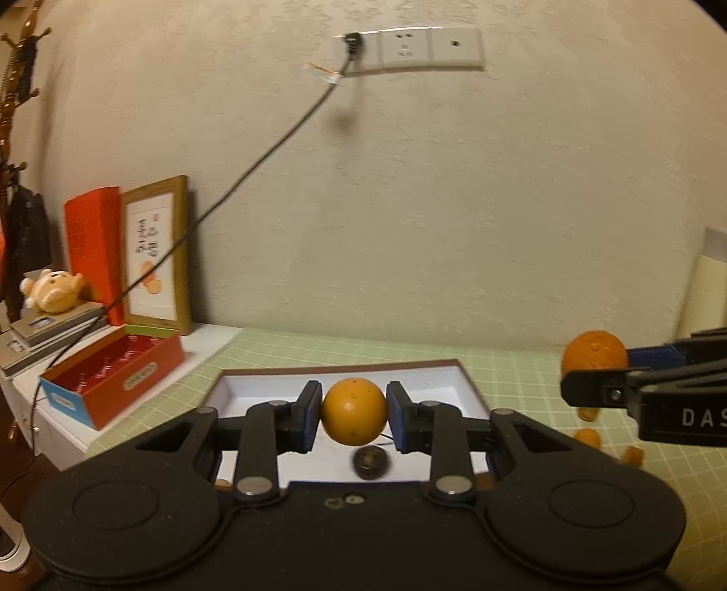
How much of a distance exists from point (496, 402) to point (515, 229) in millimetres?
283

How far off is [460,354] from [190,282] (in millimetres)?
617

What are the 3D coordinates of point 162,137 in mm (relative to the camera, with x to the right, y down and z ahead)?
(-463, -408, 634)

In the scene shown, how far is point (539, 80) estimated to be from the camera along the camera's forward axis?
407mm

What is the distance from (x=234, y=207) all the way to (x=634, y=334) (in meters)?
0.838

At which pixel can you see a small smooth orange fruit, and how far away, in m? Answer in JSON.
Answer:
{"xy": [354, 411], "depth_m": 0.137}

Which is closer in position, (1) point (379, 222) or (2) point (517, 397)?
(2) point (517, 397)

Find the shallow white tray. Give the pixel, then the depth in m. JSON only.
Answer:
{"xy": [254, 386], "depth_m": 0.448}

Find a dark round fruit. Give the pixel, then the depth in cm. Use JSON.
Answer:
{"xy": [370, 462], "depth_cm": 30.4}

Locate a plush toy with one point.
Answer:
[52,291]

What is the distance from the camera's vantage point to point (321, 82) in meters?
0.511

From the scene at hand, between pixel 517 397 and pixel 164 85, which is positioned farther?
pixel 164 85

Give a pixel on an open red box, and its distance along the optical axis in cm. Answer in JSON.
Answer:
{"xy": [113, 377], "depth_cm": 39.1}

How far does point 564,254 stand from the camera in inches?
19.47

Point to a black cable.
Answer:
[254, 168]

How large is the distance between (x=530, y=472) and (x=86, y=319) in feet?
3.126

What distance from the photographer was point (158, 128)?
0.630 meters

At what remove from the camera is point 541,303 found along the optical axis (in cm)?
53.3

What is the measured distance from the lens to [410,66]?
1.505 ft

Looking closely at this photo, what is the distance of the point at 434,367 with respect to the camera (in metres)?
0.448

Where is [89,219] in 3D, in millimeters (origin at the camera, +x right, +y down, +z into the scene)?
(-698, -231, 657)

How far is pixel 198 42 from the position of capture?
532 millimetres

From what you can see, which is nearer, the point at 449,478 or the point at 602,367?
the point at 449,478
